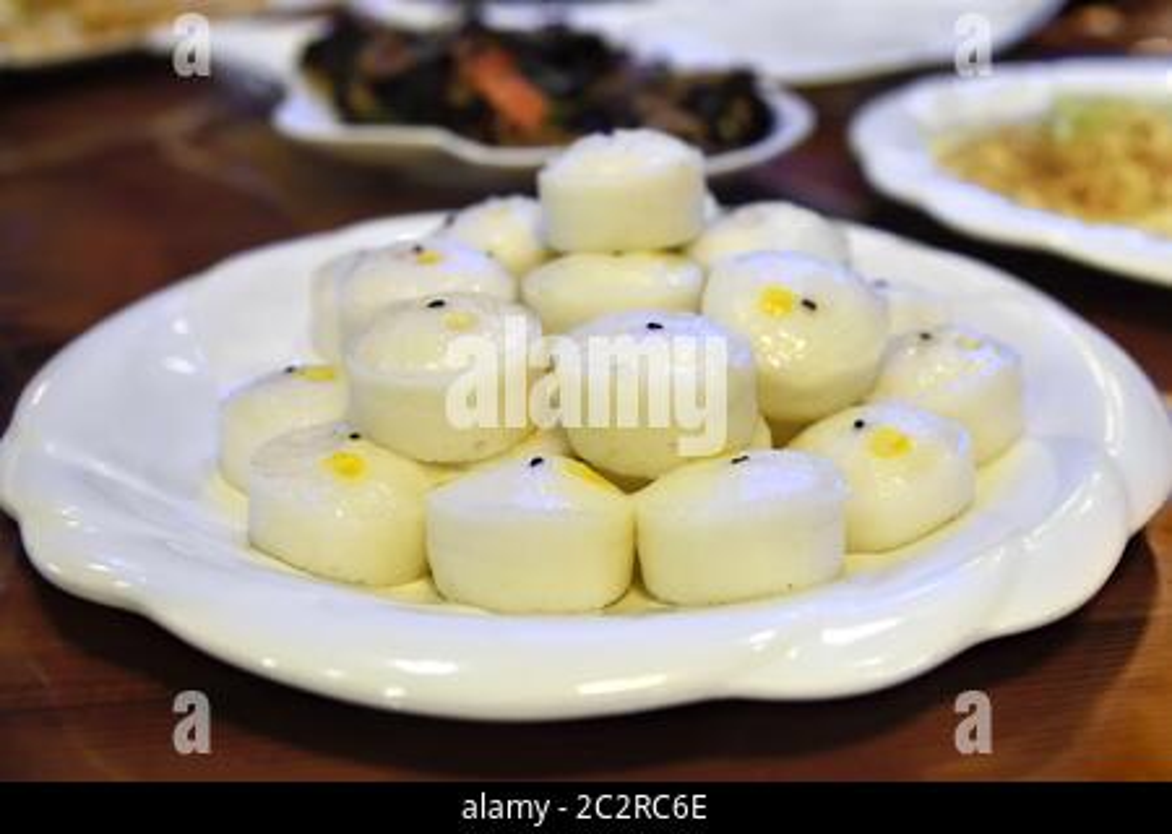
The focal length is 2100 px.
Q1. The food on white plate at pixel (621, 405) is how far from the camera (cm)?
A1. 56.6 cm

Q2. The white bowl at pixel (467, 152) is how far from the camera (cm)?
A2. 81.2 cm

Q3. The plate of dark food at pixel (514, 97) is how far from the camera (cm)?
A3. 84.7 cm

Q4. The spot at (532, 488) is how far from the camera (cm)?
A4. 55.8 cm

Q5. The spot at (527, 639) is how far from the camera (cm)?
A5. 52.4 cm

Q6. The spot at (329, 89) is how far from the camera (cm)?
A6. 90.7 cm

